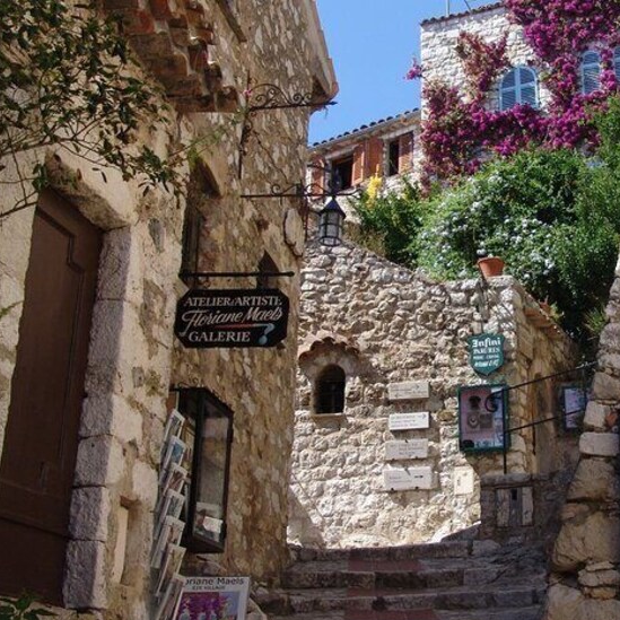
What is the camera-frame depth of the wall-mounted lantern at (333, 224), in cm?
845.3
